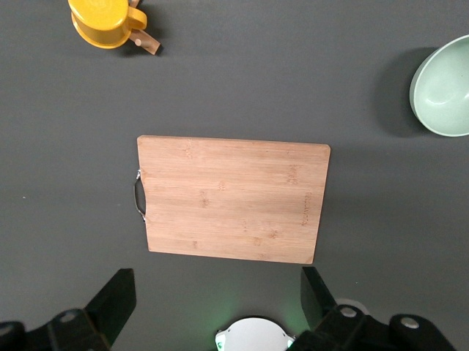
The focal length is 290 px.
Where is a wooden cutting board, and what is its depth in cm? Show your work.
Pixel: (233, 199)
Opposite edges: (144, 194), (322, 204)
Apparent size = √((322 - 144)² + (204 - 194)²) = 178 px
Real size ≈ 32.7 cm
Distance = focal length · real size / apparent size = 290 · 32.7 / 178 = 53.3 cm
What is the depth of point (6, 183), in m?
0.56
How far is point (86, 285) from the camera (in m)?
0.64
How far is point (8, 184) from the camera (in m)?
0.56
